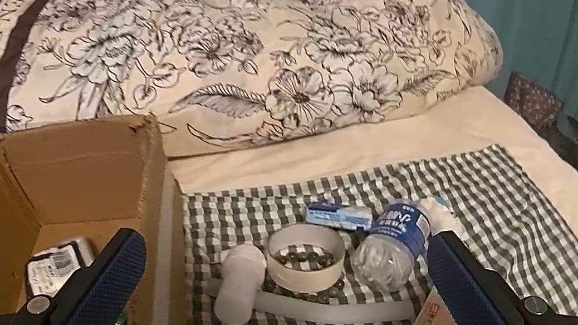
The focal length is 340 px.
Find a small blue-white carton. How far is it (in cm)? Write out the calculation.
Location: (338, 216)
Edge pixels: (305, 212), (373, 220)
Apparent span = √((373 − 305)² + (220 − 212)²) = 68 px
Real span ≈ 7.6 cm
Distance = focal length × real span / apparent span = 340 × 7.6 / 68 = 38.0 cm
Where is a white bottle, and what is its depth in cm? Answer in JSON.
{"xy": [238, 280], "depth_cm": 28.6}
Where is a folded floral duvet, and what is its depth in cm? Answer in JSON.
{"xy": [299, 43], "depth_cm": 52.2}
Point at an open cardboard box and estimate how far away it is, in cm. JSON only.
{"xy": [38, 199], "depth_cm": 34.8}
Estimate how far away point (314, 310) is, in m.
0.305
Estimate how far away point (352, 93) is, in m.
0.516
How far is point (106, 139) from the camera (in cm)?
32.1
